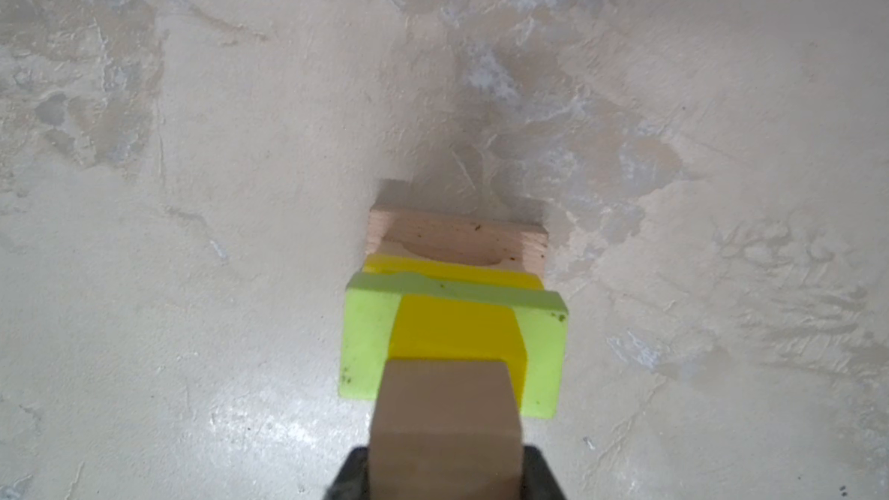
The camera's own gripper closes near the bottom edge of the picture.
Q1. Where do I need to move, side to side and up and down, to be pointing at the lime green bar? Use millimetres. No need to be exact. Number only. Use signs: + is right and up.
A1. [-17, 4]

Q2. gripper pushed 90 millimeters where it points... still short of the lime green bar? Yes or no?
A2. no

